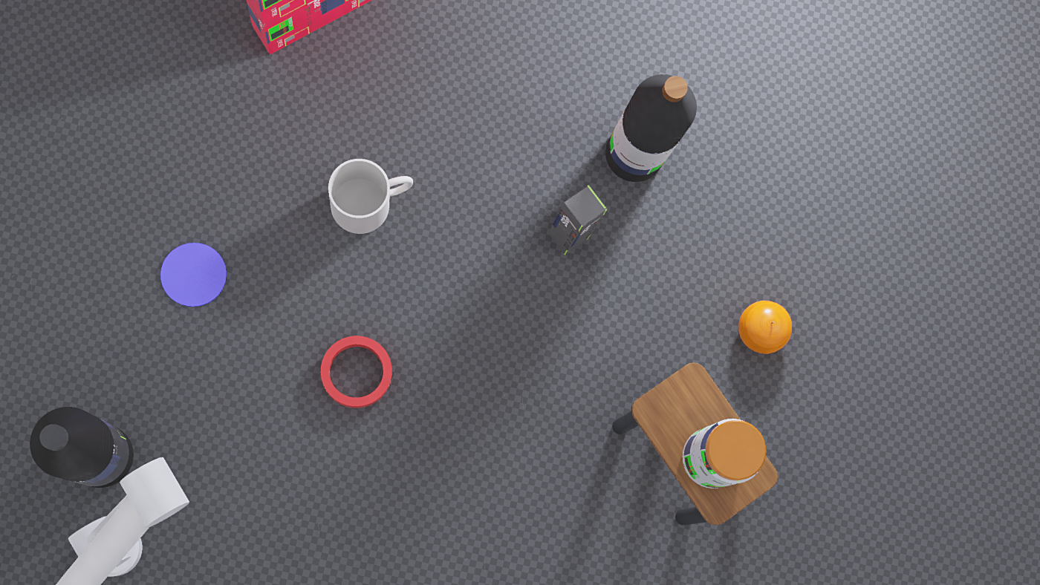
Quick one: depth of the mug located at (362, 194) in feet? Roughly is fine.
Answer:
It's roughly 7 ft from the lens.
Quick one: depth of the jar located at (724, 453) in feet? Roughly is fine.
Answer:
It's roughly 6 ft from the lens.
Quick one: depth of the bottle located at (651, 127) in feet? Roughly is fine.
Answer:
It's roughly 6 ft from the lens.
Quick one: depth of the point at (61, 418) in feet? Roughly is fine.
Answer:
It's roughly 6 ft from the lens.
Quick one: depth of the point at (729, 517) in feet? Roughly is fine.
Answer:
It's roughly 6 ft from the lens.
Quick one: depth of the point at (356, 199) in feet? Roughly is fine.
Answer:
It's roughly 7 ft from the lens.
From this vantage point, how far off is the point at (140, 139) in feet? Roughly is fine.
Answer:
Somewhere near 7 ft.
